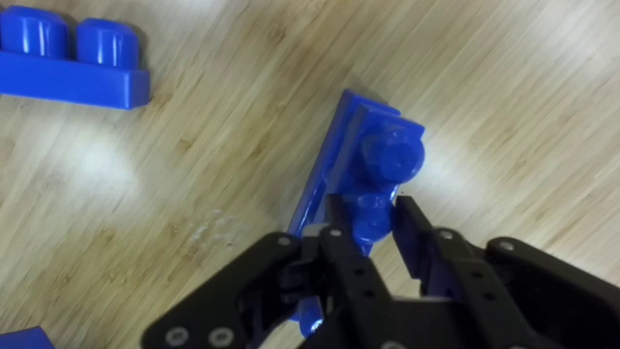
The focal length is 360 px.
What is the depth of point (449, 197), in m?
0.25
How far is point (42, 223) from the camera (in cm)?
21.8
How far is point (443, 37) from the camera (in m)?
0.20
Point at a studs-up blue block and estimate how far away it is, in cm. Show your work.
Pixel: (100, 79)
Edge pixels: (68, 101), (78, 24)
Apparent size = √((78 - 68)² + (101 - 24)²) = 78 px
Actual size ≈ 3.5 cm
Distance from the camera = focal length · actual size / apparent size = 360 · 3.5 / 78 = 16.2 cm
